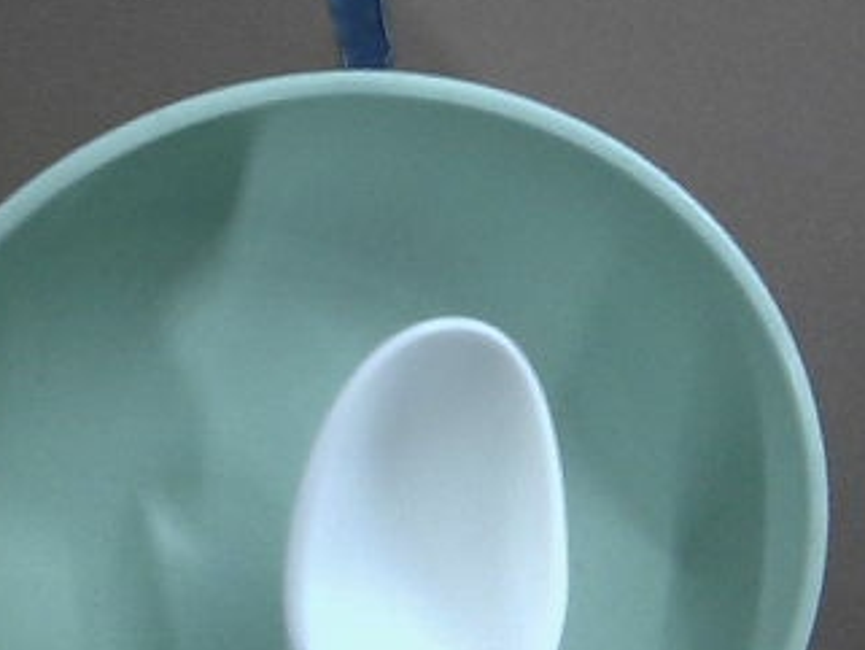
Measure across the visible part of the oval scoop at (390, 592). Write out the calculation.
Physical size ≈ 3.6 cm
Opposite edges: (284, 592), (567, 592)
Apparent size = 567 − 284 = 283 px
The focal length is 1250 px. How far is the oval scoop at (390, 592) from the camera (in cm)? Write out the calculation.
Distance = focal length × physical size ÷ apparent size = 1250 × 3.6 ÷ 283 = 15.9 cm
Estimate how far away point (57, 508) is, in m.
0.200
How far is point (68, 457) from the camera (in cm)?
20.0
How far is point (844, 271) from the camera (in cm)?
23.0
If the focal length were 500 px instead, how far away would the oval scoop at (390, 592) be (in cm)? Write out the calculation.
Distance = focal length × physical size ÷ apparent size = 500 × 3.6 ÷ 283 = 6.4 cm
